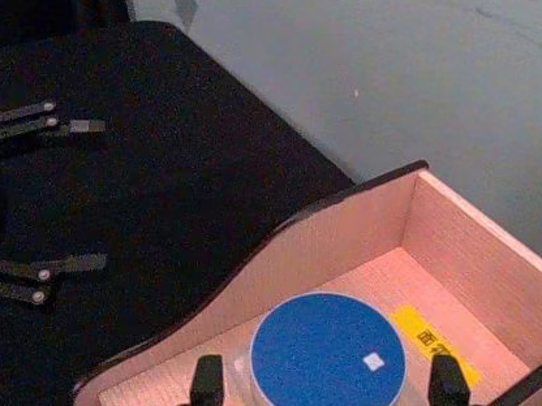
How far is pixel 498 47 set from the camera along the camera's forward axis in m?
0.29

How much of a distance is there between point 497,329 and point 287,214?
227 mm

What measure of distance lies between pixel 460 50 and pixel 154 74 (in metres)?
0.39

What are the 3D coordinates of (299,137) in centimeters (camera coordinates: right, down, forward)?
(2.9, -6.7, 52.2)

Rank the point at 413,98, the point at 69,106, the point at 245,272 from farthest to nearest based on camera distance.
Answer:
the point at 69,106 → the point at 413,98 → the point at 245,272

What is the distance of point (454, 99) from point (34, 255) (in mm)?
327

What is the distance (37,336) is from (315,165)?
27.3 cm

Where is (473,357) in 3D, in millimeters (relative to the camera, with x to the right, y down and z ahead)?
(95, 72, 233)

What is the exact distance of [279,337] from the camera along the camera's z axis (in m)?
0.16

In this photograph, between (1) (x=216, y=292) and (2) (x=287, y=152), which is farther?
(2) (x=287, y=152)

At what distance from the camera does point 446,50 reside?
12.91 inches

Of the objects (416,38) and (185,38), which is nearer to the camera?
(416,38)

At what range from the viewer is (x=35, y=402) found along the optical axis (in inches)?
12.19

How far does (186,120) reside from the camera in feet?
1.78

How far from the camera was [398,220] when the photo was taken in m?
0.27

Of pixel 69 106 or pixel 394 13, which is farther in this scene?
pixel 69 106

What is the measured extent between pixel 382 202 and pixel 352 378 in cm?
11.7

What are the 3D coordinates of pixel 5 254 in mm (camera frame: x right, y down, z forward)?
(-202, 39, 402)

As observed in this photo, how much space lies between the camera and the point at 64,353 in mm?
335

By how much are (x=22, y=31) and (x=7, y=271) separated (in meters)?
0.68

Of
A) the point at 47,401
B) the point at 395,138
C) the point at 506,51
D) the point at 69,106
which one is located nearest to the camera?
the point at 506,51

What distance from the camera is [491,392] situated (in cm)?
22.0

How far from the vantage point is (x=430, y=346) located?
238 millimetres
